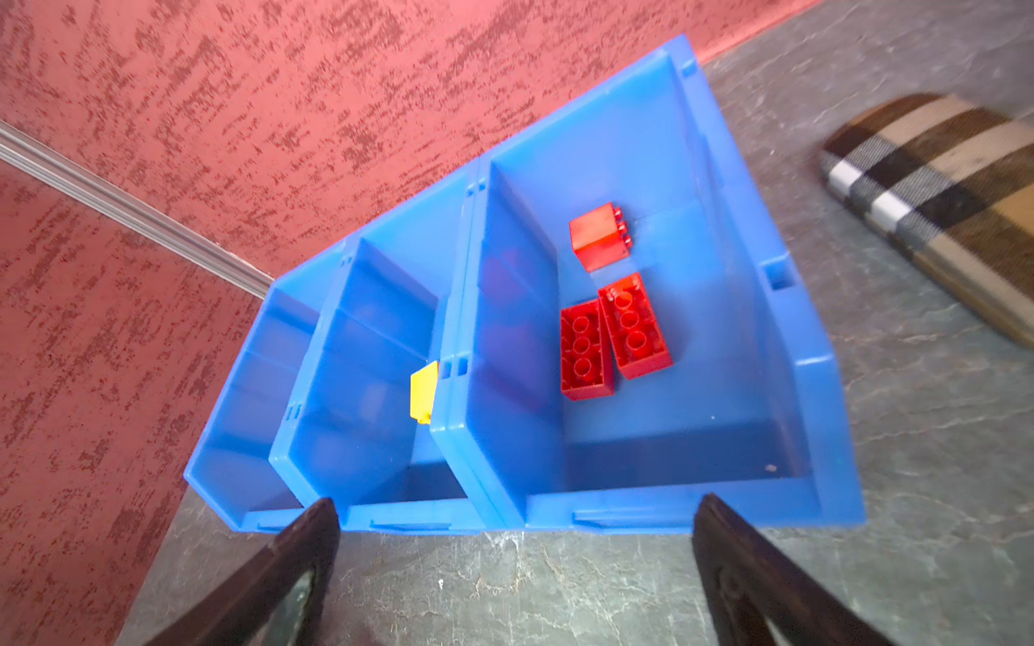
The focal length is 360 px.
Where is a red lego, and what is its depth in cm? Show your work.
Position in the image: (641, 348)
Edges: (614, 282), (648, 373)
Apparent size = sqrt((648 - 614)^2 + (373 - 282)^2) = 97 px
Physical size: about 6.7 cm
Distance from the camera = focal length * physical size / apparent size = 360 * 6.7 / 97 = 24.9 cm
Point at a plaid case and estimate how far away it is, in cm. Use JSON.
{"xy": [928, 164], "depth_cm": 18.3}
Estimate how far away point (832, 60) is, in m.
0.28
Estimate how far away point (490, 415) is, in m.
0.19
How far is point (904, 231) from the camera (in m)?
0.19
